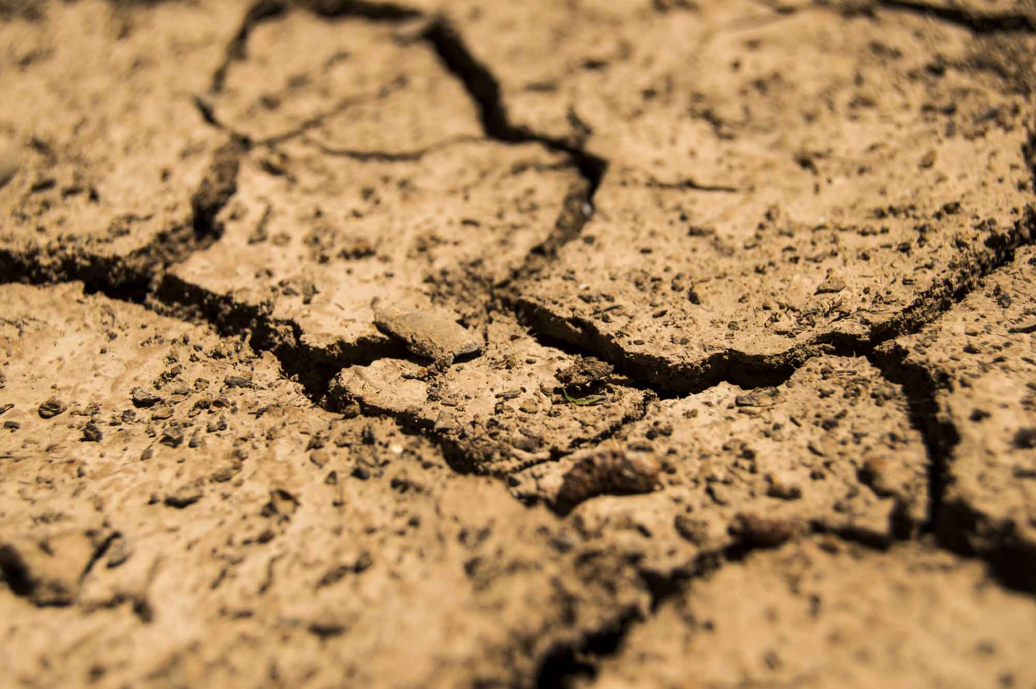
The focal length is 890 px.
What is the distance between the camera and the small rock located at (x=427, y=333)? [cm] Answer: 20.8 centimeters
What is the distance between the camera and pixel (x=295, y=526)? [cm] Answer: 17.6 centimeters
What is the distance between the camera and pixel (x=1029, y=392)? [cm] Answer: 17.9 centimeters
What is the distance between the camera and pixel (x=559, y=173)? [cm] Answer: 25.1 centimeters
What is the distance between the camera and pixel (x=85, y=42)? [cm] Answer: 29.6 centimeters
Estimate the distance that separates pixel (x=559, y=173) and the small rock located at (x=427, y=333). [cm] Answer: 7.1 centimeters
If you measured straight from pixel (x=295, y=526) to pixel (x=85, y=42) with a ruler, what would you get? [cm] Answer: 20.7 centimeters
